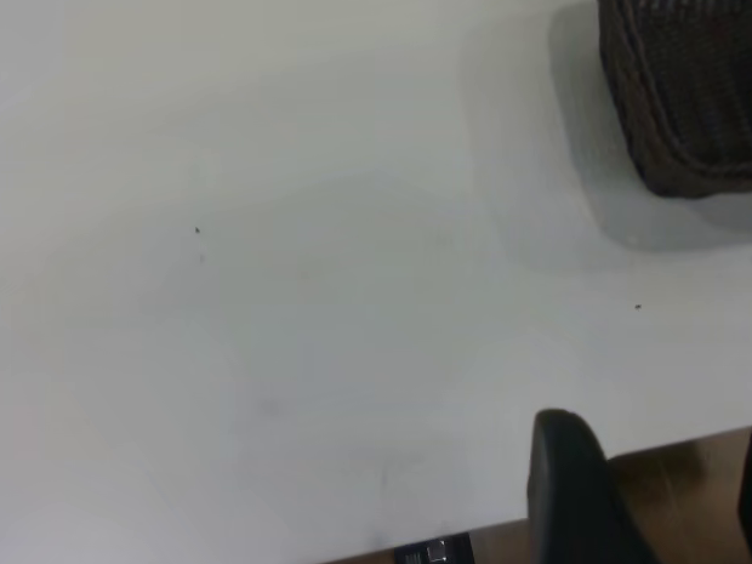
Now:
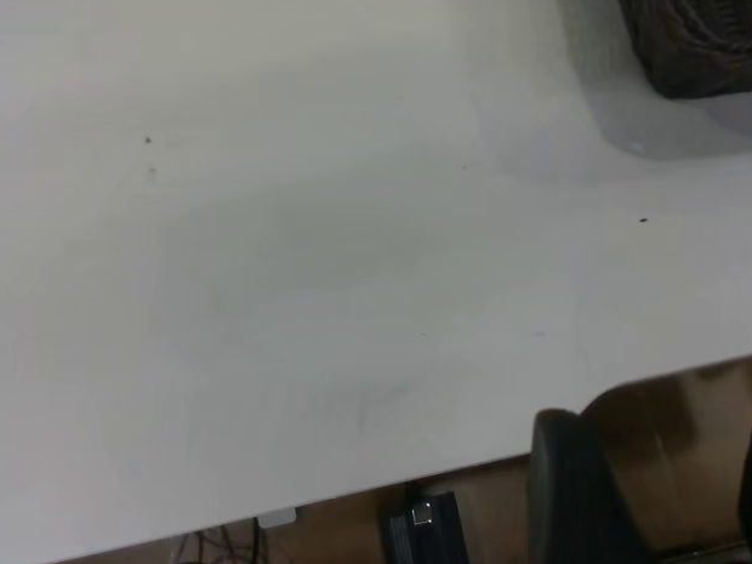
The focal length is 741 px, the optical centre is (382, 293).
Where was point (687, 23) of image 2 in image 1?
[671, 149]
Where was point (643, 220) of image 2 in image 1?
[637, 306]
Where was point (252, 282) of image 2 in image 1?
[290, 360]
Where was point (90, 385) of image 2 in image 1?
[147, 452]
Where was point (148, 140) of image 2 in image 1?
[197, 229]
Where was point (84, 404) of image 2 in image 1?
[141, 470]
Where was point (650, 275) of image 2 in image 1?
[644, 358]
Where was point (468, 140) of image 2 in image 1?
[481, 233]
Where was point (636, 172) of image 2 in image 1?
[631, 264]
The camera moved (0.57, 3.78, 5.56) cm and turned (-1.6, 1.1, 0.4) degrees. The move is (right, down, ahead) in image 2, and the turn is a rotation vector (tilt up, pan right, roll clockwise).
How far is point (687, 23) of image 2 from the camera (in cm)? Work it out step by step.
In image 1: (671, 149)
Lens distortion: small
With the camera's turn undone = (671, 149) rotated by (1.6, -1.1, -0.4) degrees = (655, 127)
Disparity in y = 127 - 23 = 104 px
Pixels from centre = 127 - 293 = -166 px
Depth = (focal length * move down - pixels from centre * move ahead) / disparity = (741 * 3.78 - (-166) * 5.56) / 104 = (2800.98 - (-922.96)) / 104 = 3723.94 / 104 = 35.8 cm
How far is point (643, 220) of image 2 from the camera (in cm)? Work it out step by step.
In image 1: (637, 306)
Lens distortion: small
With the camera's turn undone = (637, 306) rotated by (1.6, -1.1, -0.4) degrees = (621, 284)
Disparity in y = 284 - 220 = 64 px
Pixels from centre = 284 - 293 = -9 px
Depth = (focal length * move down - pixels from centre * move ahead) / disparity = (741 * 3.78 - (-9) * 5.56) / 64 = (2800.98 - (-50.04)) / 64 = 2851.02 / 64 = 44.5 cm
